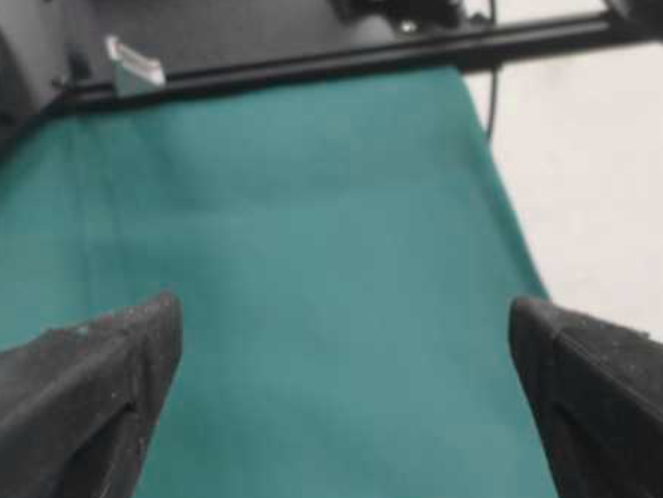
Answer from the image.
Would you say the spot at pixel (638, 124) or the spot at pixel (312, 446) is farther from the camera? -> the spot at pixel (638, 124)
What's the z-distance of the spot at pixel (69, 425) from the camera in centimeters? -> about 11.2 centimeters
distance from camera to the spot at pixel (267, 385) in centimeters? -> about 45.2 centimeters
